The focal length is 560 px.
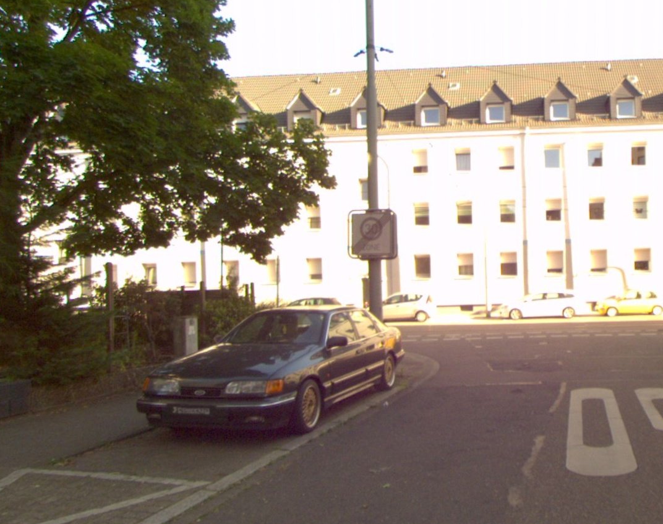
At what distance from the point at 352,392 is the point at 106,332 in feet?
13.5

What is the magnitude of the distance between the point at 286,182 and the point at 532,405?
22.2 feet

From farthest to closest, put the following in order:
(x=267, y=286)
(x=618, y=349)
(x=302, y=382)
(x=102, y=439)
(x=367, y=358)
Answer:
(x=267, y=286)
(x=618, y=349)
(x=367, y=358)
(x=102, y=439)
(x=302, y=382)

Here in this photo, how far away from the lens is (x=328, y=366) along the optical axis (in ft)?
23.7

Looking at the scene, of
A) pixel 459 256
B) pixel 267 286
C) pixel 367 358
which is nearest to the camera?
pixel 367 358

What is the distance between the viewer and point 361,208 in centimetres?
3430

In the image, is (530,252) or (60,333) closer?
(60,333)

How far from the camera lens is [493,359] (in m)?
12.7

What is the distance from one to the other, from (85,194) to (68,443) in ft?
21.0

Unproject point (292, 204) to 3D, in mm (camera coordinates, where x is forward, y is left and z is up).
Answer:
(12210, 591, 1157)

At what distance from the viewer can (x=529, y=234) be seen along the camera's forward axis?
101 ft

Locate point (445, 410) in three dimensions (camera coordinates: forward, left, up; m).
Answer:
(7.75, -1.64, -2.09)

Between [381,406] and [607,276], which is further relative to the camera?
[607,276]

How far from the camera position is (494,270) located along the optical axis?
103ft

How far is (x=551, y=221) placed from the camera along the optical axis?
35.1m

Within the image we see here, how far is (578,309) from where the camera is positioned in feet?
87.2

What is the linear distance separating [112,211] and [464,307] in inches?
843

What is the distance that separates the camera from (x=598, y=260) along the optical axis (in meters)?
29.9

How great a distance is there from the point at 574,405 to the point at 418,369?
5.14m

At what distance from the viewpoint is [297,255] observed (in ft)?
116

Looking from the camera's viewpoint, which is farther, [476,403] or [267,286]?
[267,286]

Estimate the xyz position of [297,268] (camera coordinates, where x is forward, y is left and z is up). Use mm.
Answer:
(35344, 1478, -400)

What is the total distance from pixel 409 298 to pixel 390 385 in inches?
860
